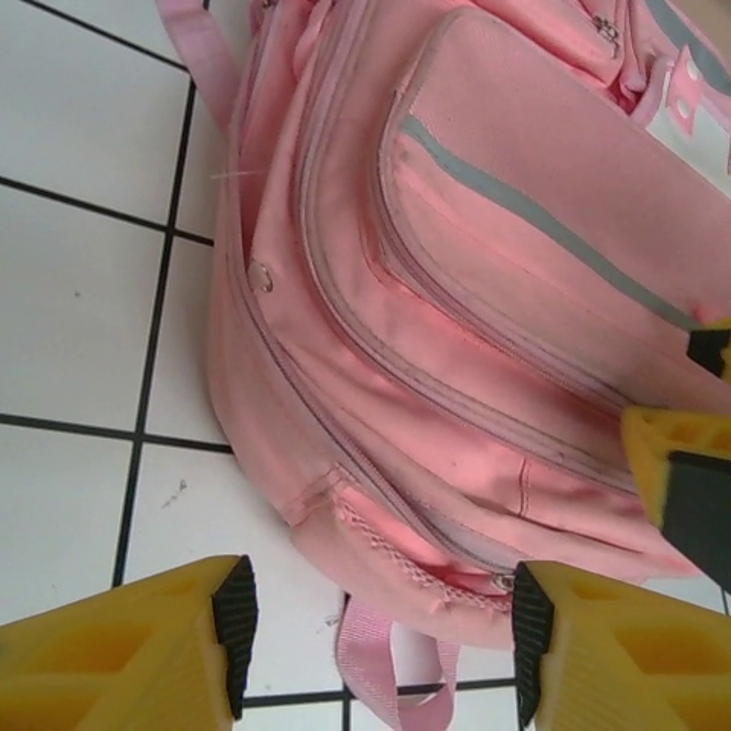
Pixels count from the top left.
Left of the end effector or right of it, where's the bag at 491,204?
right

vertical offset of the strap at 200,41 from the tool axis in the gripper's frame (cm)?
up by 8.7 cm

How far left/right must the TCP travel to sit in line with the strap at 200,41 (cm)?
left by 9.9 cm

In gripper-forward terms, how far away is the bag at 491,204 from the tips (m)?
0.175 m

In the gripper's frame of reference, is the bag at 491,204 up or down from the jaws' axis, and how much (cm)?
up by 2.4 cm

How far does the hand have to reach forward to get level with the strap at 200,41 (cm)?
30.3 cm

